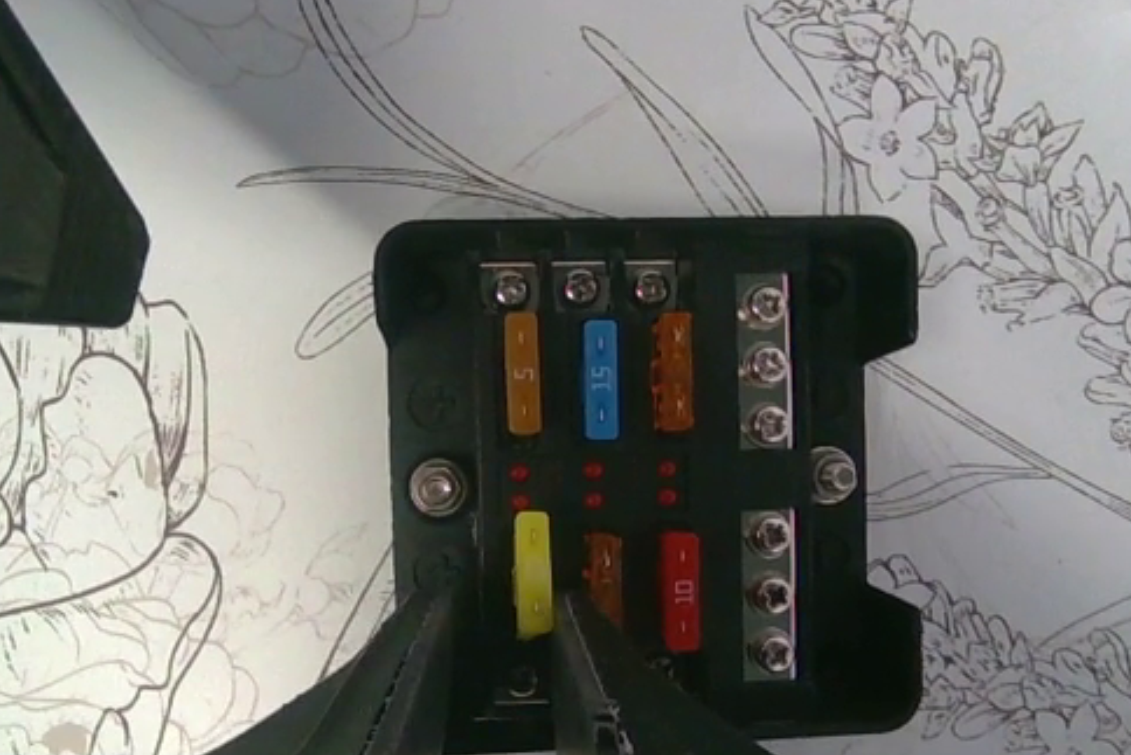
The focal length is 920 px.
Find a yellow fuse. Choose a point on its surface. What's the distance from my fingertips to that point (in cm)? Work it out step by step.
Where the fingertips would meet: at (479, 617), depth ≈ 14.9 cm
Yellow fuse: at (531, 524), depth ≈ 15.0 cm
Ahead = object depth - fingertip depth = 15.0 - 14.9 = 0.1 cm
Right of the fingertips ≈ 0.8 cm
Down from the fingertips ≈ -1.5 cm
Straight-line distance = √(ahead² + right² + down²) = √(0.1² + 0.8² + (-1.5)²) = 1.7 cm
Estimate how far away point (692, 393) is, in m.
0.15
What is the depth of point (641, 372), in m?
0.15
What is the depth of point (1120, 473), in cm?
18.7
